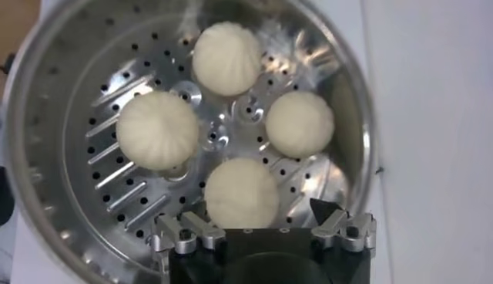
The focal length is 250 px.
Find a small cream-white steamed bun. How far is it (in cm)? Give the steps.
Location: (226, 63)
Opposite edges: (196, 43), (258, 74)
Size in pixels = sqrt((258 - 196)^2 + (74 - 43)^2) = 69 px
Actual size: about 6.9 cm
Distance from the camera = focal length * actual size / size in pixels = 250 * 6.9 / 69 = 25.0 cm
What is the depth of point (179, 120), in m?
0.227
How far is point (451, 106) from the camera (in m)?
0.385
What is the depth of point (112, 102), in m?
0.253
